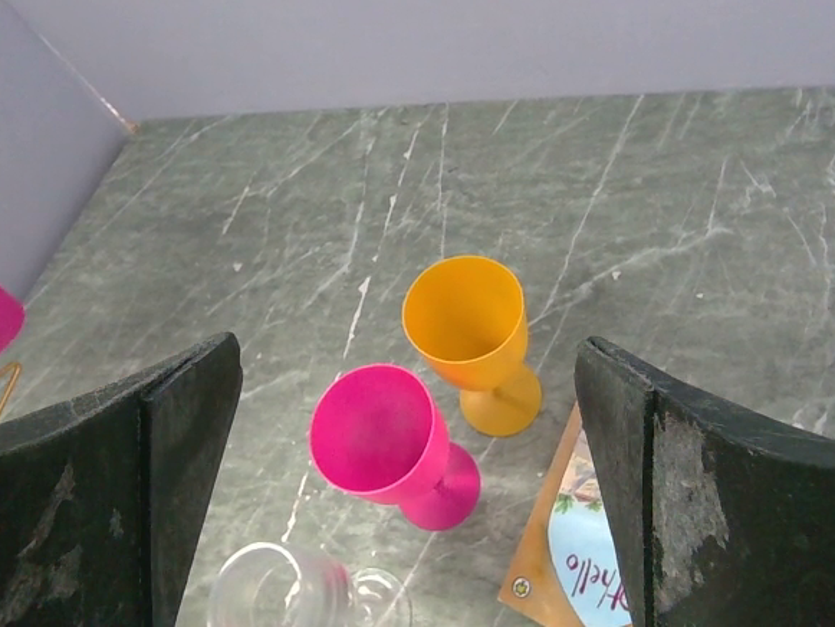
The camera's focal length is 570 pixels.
From the jaws, the orange cup at x=464, y=317 is off to the right as seen in the photo.
Looking at the pink goblet at x=381, y=446, you'd find the gripper off to the right in this shot.
Sliding the orange cup at x=464, y=317 over to the pink goblet at x=381, y=446 would move it in the image in this vertical direction: down.
